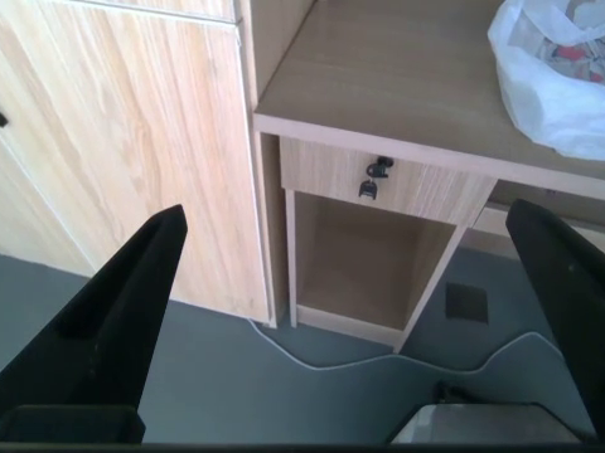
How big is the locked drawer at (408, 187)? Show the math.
Actual size ≈ 29.3 cm
Edge pixels: (281, 162), (484, 203)
Size in the image = √((484 - 281)² + (203 - 162)²) = 207 px
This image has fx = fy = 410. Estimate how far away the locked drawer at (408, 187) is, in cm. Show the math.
Distance from the camera = focal length × actual size / size in the image = 410 × 29.3 / 207 = 58.0 cm
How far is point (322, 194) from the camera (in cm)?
63.5
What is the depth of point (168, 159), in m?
0.638
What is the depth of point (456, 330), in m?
1.111
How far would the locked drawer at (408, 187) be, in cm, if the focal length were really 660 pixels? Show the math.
Distance from the camera = focal length × actual size / size in the image = 660 × 29.3 / 207 = 93.4 cm
